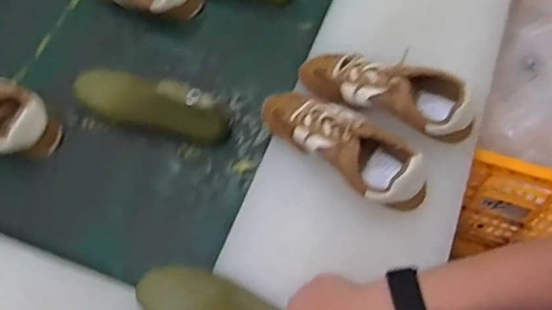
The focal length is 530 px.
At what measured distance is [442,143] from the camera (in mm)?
644

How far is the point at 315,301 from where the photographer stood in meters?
0.458

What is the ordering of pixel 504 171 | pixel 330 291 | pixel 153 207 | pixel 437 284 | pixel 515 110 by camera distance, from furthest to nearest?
pixel 515 110 > pixel 504 171 > pixel 153 207 > pixel 330 291 > pixel 437 284

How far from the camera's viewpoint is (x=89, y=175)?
0.718 meters

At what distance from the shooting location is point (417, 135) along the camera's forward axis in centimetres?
63.9

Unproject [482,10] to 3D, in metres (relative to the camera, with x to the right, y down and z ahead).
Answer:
(0.296, -0.207, 0.760)

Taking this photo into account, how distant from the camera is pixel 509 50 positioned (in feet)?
3.240

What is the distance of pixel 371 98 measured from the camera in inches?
24.94

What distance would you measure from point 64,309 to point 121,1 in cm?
48.2

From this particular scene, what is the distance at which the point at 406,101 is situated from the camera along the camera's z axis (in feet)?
2.028

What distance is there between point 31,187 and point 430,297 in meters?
0.543

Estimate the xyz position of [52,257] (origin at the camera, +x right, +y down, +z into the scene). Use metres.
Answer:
(-0.263, 0.121, 0.621)

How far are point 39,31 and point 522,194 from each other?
810 millimetres

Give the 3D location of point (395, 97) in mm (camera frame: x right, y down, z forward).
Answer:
(140, -68, 621)

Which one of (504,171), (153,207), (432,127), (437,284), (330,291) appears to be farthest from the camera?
(504,171)

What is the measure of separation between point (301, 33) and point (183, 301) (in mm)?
444

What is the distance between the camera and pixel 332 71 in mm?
662

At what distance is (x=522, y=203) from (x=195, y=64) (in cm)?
56.0

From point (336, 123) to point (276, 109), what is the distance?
0.306ft

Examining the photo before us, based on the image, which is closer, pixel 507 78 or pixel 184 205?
pixel 184 205

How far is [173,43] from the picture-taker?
833mm

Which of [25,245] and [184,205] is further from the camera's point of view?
[184,205]

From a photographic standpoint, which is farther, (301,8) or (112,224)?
(301,8)
